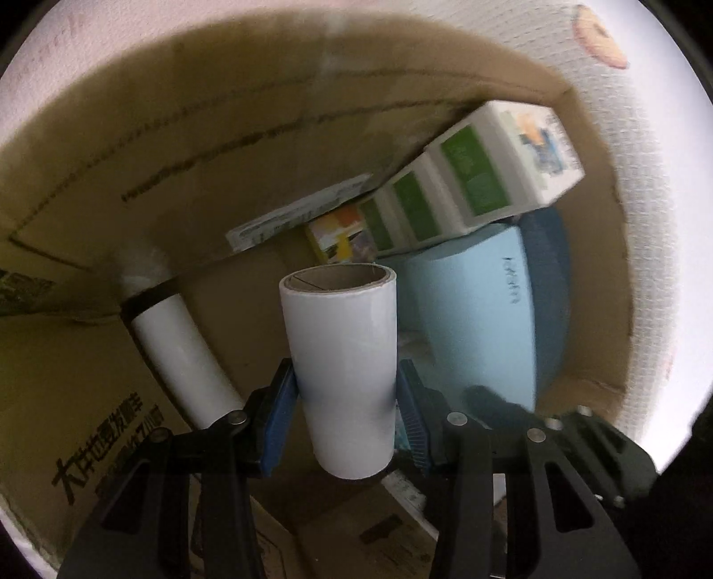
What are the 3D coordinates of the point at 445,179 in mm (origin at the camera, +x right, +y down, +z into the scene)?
(47, -60, 126)

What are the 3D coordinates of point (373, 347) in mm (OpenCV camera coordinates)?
(7, 18, 93)

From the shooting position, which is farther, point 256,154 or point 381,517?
point 381,517

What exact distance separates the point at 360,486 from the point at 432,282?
7.14 inches

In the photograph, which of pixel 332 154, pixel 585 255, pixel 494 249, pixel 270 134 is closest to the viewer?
pixel 270 134

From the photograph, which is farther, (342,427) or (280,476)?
(280,476)

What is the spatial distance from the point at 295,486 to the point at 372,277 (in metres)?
0.22

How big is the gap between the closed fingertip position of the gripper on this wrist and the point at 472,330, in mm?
64

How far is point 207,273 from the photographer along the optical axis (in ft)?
0.60

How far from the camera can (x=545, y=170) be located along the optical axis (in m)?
0.09

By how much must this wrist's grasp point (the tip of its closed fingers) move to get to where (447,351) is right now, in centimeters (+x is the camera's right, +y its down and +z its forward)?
(5.2, -0.4, 1.3)

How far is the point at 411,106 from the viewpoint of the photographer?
7.8 centimetres

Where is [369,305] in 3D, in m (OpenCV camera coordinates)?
(0.005, 0.003, 0.088)

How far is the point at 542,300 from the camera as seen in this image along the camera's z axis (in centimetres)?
13.7

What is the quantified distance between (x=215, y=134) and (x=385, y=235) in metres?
0.15

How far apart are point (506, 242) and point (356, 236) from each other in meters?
0.12

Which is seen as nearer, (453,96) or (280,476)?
(453,96)

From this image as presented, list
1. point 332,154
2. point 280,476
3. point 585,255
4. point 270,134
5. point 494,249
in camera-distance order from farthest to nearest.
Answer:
point 280,476 > point 585,255 > point 494,249 > point 332,154 > point 270,134

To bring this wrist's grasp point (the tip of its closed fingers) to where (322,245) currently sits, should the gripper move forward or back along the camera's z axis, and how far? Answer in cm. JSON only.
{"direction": "forward", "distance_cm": 7.3}

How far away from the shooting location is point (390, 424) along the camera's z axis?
112mm

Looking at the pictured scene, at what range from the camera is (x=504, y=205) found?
106 mm

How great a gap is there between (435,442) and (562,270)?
5.83 inches

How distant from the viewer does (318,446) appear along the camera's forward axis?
0.11m

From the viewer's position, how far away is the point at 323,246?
8.02 inches

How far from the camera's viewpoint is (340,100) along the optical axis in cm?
6.1

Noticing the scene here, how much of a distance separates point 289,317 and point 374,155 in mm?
79

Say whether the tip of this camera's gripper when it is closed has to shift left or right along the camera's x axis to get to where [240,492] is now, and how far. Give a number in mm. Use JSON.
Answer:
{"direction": "left", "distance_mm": 26}
